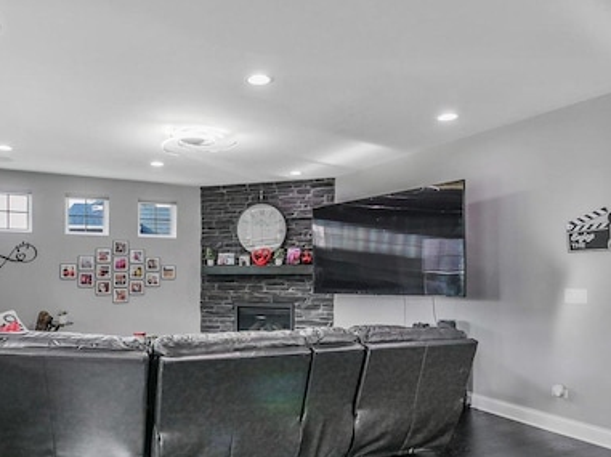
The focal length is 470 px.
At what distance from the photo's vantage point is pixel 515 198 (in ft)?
15.0

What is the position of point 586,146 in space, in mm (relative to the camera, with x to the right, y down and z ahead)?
(2166, -609, 4133)

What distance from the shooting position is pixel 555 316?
164 inches

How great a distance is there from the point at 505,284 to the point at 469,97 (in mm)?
1736

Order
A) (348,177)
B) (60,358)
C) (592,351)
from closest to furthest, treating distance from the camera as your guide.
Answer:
(60,358) < (592,351) < (348,177)

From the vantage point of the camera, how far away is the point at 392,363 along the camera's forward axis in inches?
116

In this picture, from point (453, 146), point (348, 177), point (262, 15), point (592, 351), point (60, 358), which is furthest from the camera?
point (348, 177)

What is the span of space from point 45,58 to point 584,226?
4.15 m

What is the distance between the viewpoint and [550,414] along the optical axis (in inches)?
161

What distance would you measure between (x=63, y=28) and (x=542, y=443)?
4.35 metres

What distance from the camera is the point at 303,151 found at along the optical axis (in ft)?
17.7

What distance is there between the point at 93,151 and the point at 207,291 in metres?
2.73

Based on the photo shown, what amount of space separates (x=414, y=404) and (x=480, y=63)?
7.49ft

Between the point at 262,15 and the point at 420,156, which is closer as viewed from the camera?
the point at 262,15

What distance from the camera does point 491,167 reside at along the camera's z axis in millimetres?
4806

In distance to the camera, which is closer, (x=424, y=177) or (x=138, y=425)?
(x=138, y=425)

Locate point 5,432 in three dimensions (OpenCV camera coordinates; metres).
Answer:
(-1.62, 1.10, 2.23)

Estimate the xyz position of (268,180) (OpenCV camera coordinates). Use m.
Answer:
(-0.57, -0.67, 6.84)

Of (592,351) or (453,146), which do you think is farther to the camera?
(453,146)

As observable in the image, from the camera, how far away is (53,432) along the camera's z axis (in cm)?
223

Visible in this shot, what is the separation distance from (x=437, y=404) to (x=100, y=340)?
88.4 inches

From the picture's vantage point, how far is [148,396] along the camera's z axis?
2.33 metres

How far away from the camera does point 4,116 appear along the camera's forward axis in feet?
12.7
